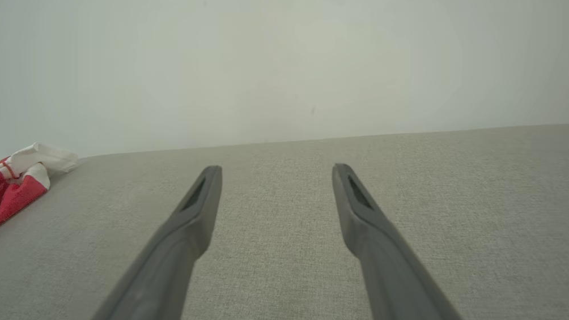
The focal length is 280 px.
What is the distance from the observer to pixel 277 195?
0.31m

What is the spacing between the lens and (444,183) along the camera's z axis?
28.2 cm

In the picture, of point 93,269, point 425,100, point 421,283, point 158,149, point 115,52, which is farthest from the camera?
point 158,149

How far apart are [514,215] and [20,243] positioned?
532 mm

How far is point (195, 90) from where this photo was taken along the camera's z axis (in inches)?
25.06

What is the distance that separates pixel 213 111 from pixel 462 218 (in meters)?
0.55

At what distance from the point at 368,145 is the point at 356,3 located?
10.85 inches

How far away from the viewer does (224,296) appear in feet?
0.70

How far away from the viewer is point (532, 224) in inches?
8.66

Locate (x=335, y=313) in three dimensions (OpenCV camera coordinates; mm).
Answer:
(35, 106, 187)

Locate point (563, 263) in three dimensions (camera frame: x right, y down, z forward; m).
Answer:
(0.200, 0.074, 0.186)

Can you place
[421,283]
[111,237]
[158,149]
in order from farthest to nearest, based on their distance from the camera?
[158,149], [111,237], [421,283]

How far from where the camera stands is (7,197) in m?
0.39

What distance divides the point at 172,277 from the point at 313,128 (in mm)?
558

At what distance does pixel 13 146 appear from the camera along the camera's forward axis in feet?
2.84

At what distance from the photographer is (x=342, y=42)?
0.52 meters

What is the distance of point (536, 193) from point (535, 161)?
0.222 feet

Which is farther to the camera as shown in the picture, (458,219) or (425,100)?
(425,100)

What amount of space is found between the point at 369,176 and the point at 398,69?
302mm

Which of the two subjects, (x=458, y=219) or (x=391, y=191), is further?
(x=391, y=191)

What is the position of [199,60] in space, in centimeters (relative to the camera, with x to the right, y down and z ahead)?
(-18.2, -21.6, 60.3)

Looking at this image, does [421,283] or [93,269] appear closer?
[421,283]

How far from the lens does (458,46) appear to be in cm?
48.2
